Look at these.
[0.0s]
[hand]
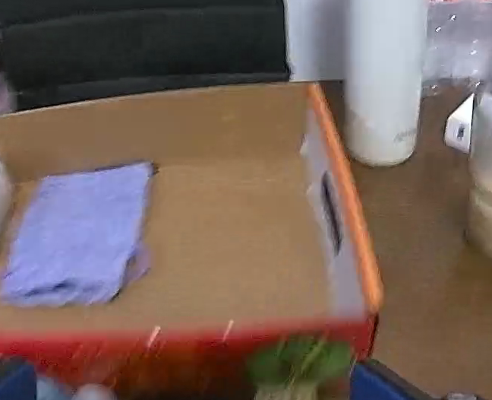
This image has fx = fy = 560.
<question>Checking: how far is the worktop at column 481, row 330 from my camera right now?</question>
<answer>13 in.</answer>
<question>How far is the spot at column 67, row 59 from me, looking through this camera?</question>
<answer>18 in.</answer>
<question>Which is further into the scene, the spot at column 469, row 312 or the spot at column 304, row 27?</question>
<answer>The spot at column 304, row 27.</answer>
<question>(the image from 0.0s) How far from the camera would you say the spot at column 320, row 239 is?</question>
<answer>15 in.</answer>
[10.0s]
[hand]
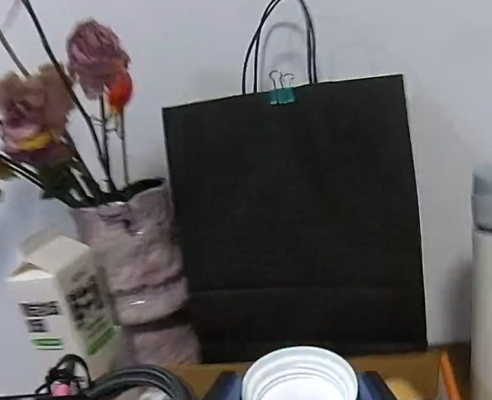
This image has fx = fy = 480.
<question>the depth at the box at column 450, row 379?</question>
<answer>14 in.</answer>
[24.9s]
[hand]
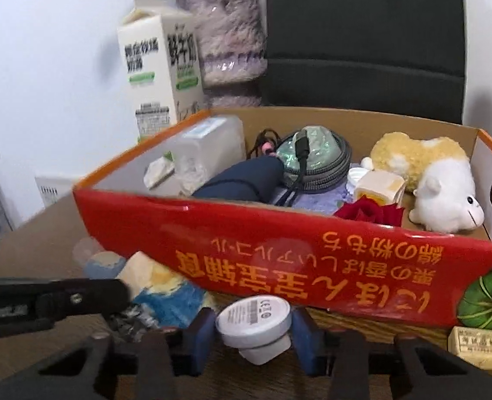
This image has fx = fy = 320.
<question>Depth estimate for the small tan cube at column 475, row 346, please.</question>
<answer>5 in.</answer>
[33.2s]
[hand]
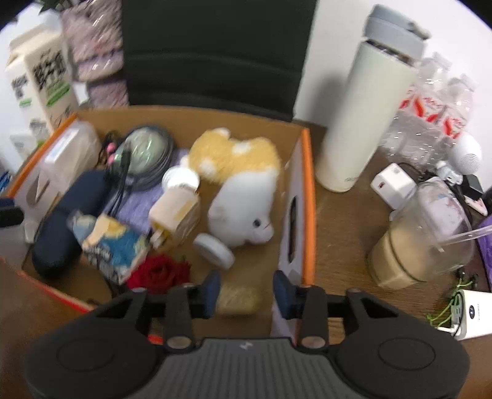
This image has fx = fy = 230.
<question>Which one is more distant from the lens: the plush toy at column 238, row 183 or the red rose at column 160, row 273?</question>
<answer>The plush toy.</answer>
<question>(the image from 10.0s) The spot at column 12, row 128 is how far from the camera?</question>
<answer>16 in.</answer>
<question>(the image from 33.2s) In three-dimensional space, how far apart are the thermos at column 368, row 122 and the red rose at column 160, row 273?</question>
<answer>9 in.</answer>
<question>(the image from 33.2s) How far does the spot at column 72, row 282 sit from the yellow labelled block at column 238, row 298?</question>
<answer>7 in.</answer>
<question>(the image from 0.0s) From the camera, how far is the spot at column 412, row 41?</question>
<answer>16 in.</answer>
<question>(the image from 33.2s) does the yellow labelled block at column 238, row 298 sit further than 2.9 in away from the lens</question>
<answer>Yes.</answer>
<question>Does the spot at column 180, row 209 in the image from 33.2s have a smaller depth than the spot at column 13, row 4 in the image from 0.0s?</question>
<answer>Yes.</answer>
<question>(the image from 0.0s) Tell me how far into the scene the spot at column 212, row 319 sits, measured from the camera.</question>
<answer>13 in.</answer>
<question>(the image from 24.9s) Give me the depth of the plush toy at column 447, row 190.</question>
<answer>9 in.</answer>
